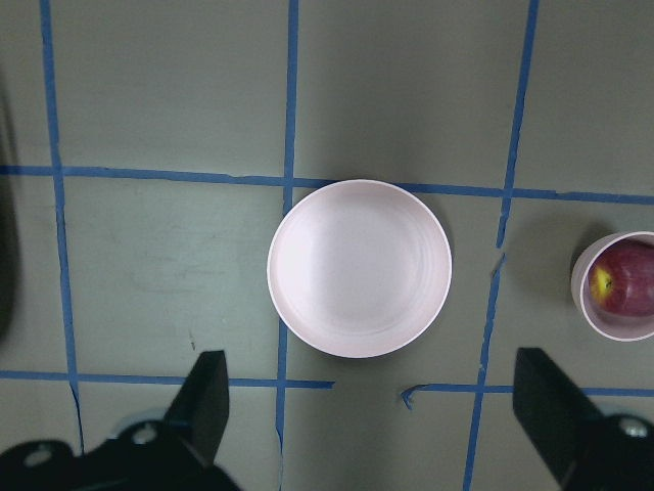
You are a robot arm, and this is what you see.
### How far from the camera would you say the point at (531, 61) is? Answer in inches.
19.5 inches

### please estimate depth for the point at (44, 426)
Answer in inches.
22.1 inches

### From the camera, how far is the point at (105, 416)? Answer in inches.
22.2 inches

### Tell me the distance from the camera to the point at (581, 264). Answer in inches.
20.4 inches

